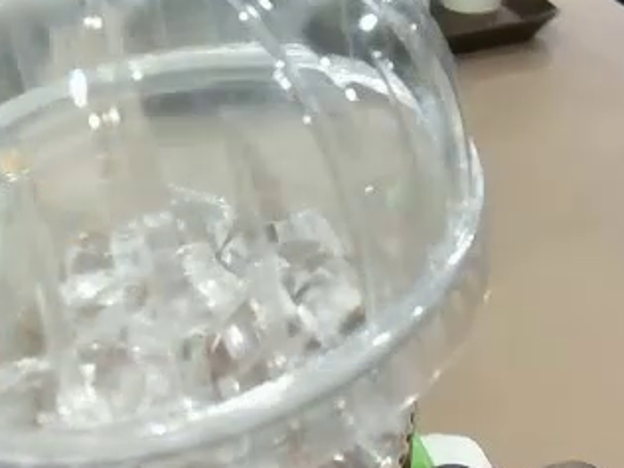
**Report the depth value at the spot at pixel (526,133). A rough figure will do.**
About 0.50 m from the camera.

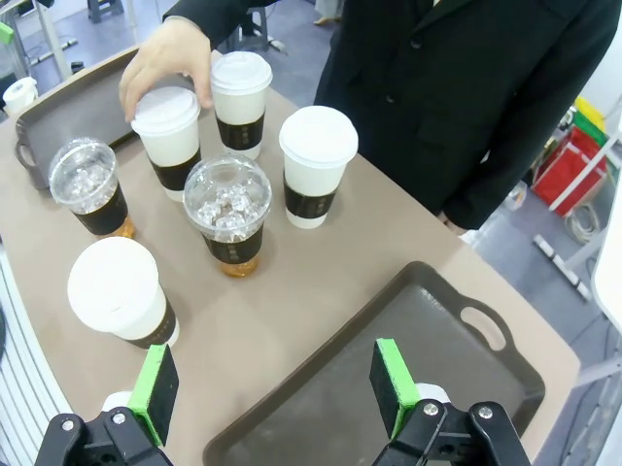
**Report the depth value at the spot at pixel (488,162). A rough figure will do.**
About 0.54 m from the camera.

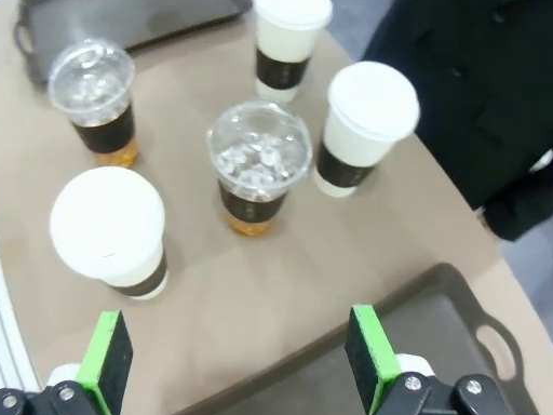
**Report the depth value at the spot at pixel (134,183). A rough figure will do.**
About 0.29 m from the camera.

